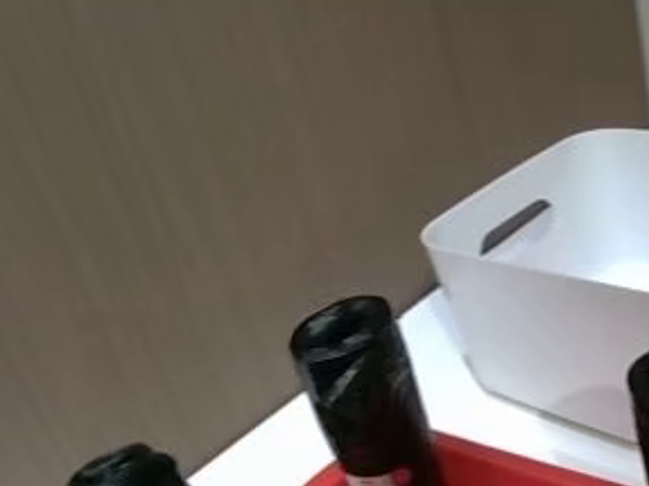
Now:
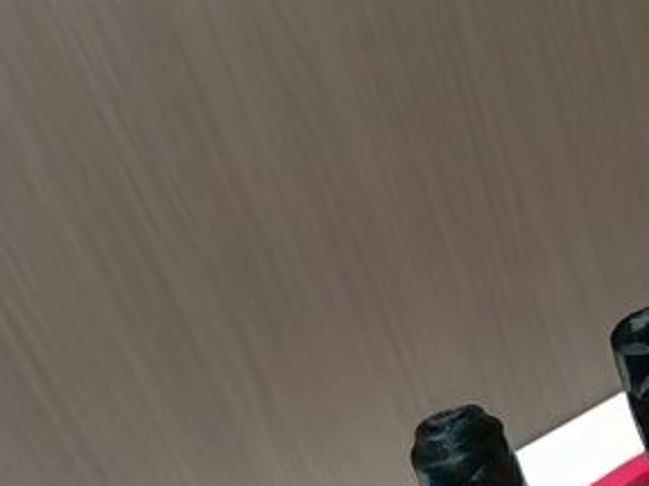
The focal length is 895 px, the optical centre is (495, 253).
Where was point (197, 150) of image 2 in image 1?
out of view
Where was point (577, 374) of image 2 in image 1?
[244, 388]
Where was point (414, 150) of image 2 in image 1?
[27, 153]
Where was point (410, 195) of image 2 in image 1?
[26, 207]
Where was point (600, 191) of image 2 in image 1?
[252, 189]
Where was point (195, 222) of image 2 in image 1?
out of view
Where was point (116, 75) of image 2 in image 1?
out of view
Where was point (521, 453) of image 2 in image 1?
out of view
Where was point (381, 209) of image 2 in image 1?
out of view
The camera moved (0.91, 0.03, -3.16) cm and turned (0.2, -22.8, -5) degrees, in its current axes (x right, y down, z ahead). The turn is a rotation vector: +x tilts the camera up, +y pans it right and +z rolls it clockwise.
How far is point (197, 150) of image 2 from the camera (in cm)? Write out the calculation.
Same point in image 1: out of view, so can't triangulate
Depth ≈ 50.8 cm
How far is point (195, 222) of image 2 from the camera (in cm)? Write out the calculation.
Same point in image 1: out of view, so can't triangulate
Depth ≈ 51.4 cm
